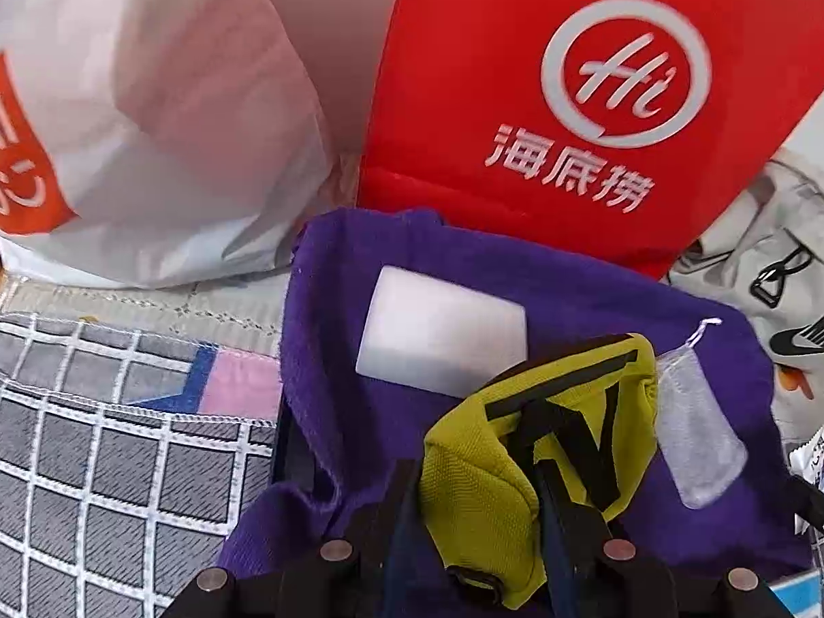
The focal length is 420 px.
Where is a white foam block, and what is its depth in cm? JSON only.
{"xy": [434, 336], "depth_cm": 19.2}
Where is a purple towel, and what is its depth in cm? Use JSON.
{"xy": [359, 425], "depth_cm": 19.1}
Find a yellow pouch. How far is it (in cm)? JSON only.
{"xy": [582, 409], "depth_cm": 13.4}
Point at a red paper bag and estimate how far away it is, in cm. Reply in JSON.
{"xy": [597, 65], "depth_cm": 15.2}
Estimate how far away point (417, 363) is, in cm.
18.6
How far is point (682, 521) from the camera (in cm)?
23.0
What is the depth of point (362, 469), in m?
0.183
